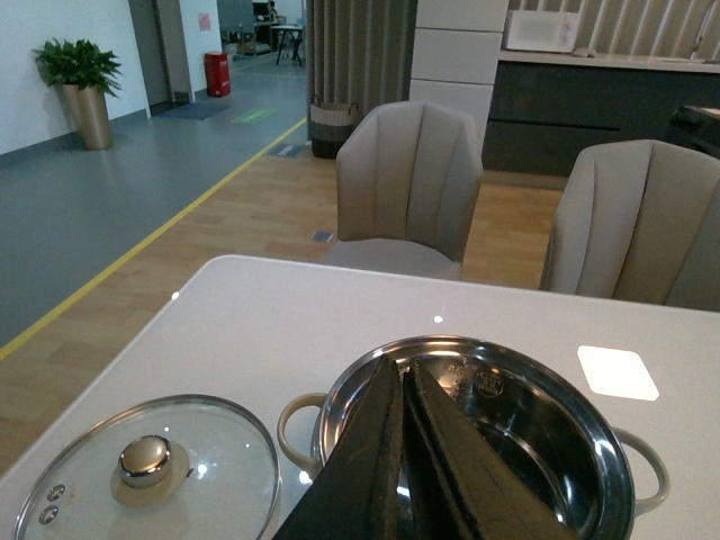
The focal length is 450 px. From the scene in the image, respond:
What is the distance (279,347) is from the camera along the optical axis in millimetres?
653

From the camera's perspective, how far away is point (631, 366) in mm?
646

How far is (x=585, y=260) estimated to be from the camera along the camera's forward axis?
45.04 inches

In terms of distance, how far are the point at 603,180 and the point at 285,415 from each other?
1041 mm

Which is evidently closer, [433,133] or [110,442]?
[110,442]

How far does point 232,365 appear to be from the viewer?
618 millimetres

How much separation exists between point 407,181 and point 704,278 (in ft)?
2.89

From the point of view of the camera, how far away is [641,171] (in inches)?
43.83

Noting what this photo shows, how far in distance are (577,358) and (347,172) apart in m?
1.01

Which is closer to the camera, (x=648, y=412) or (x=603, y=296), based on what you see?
(x=648, y=412)

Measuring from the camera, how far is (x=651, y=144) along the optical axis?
114.0 cm

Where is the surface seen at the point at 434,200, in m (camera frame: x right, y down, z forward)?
(0.253, -0.253, 1.504)

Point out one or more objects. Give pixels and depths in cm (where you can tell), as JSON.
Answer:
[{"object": "glass lid", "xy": [147, 478]}, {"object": "pot", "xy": [529, 394], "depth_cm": 42.4}]

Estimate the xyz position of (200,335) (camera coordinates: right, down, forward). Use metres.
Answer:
(-0.237, 0.089, 0.670)

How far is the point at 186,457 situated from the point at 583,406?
0.38 metres

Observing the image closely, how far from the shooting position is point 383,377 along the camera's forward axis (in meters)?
0.09

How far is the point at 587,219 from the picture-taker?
1103 millimetres

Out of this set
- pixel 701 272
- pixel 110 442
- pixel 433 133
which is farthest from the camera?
pixel 433 133
